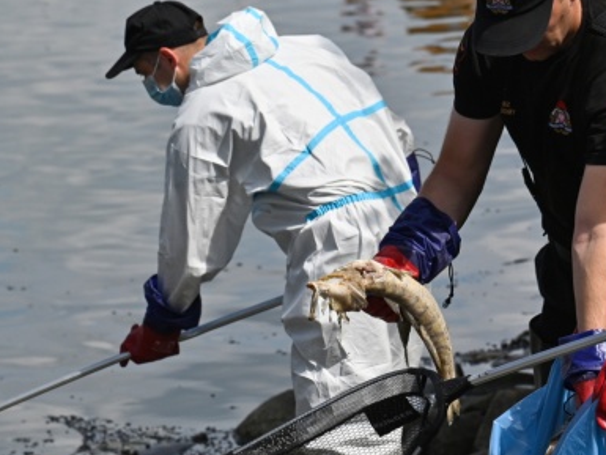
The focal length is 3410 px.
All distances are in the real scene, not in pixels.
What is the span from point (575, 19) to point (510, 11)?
0.27 meters

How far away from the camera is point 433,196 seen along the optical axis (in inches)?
332

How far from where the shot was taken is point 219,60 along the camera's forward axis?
1057 centimetres

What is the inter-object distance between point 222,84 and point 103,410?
734cm

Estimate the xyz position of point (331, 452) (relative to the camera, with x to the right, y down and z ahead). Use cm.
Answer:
(7, 54, 824)

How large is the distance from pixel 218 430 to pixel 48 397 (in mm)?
1599

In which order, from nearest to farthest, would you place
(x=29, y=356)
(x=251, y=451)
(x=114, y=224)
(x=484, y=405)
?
1. (x=251, y=451)
2. (x=484, y=405)
3. (x=29, y=356)
4. (x=114, y=224)

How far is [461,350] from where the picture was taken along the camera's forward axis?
1779 centimetres

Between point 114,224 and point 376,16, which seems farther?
point 376,16

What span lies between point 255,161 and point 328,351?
643 mm

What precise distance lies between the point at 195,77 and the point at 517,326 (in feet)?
26.4

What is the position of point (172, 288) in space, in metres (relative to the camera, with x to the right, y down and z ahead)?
(-0.41, 0.19, 10.78)

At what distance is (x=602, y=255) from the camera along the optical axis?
7419mm

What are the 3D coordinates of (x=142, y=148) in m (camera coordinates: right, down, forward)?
(-1.24, -0.61, 26.47)

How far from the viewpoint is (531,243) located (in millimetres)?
21142

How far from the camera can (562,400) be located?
7739 millimetres

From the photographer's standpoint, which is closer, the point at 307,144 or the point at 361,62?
the point at 307,144

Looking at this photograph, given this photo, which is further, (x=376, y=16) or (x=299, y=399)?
(x=376, y=16)

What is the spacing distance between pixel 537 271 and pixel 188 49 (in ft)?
9.17

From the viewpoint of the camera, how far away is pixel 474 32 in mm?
7674

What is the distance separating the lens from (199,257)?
34.9ft

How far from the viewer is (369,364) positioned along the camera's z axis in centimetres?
1034

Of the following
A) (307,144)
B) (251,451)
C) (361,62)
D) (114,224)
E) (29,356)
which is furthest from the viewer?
(361,62)
